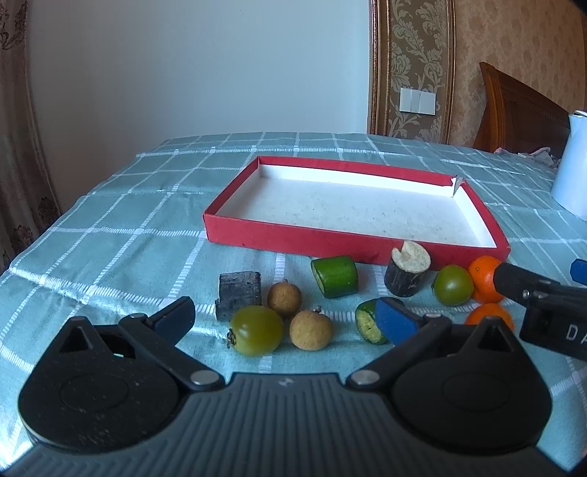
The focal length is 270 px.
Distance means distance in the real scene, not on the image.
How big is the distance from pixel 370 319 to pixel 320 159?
280 mm

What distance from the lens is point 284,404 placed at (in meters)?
0.051

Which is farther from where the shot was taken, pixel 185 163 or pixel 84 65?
pixel 84 65

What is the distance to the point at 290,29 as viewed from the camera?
2.351ft

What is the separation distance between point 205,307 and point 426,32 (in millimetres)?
1110

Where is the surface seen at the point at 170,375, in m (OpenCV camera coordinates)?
(-0.031, 0.038, 0.061)

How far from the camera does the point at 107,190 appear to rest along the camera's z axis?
0.415m

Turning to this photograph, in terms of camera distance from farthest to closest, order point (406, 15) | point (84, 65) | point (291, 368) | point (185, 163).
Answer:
point (406, 15) > point (84, 65) > point (185, 163) > point (291, 368)

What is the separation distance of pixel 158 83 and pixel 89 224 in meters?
0.643

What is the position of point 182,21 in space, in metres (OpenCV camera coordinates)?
(-0.331, -0.677, 0.637)

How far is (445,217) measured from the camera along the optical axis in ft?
1.046

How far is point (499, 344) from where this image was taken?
6.7 centimetres

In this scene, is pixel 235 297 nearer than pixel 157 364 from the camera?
No

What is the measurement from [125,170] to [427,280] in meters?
0.589

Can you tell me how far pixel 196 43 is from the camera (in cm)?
69.1

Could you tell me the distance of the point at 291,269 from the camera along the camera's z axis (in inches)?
9.67

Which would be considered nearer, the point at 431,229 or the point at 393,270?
the point at 393,270

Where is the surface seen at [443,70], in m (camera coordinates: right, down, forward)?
(0.615, -0.628, 0.797)

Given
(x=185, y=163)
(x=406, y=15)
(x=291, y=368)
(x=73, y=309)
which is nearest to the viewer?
(x=291, y=368)

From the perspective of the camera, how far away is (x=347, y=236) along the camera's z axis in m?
0.229

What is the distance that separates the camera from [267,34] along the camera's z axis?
0.718 metres

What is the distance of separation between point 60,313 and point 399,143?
737mm

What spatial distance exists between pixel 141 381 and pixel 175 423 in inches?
0.69
